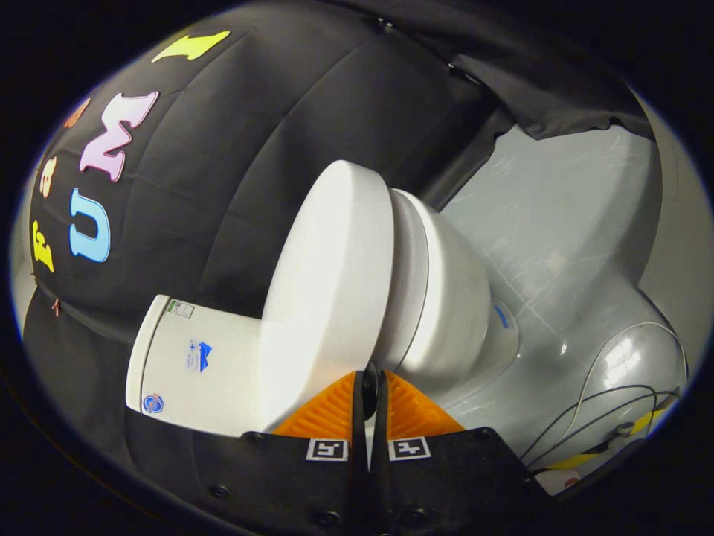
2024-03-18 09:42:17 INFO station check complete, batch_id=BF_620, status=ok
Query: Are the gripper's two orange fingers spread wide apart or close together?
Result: Close together
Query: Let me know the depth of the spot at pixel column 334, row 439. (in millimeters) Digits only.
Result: 65
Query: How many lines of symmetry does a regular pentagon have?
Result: Five
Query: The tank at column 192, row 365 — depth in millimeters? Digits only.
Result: 383
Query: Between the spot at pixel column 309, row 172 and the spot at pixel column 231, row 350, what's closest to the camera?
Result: spot at pixel column 231, row 350
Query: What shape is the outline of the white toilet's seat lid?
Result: A rounded oval
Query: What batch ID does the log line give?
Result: The batch ID in the log line is BF_620.
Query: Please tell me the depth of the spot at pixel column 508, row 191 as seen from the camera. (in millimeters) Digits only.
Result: 697
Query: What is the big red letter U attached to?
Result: The big letter U is light blue, not red, and it is on the black fabric.
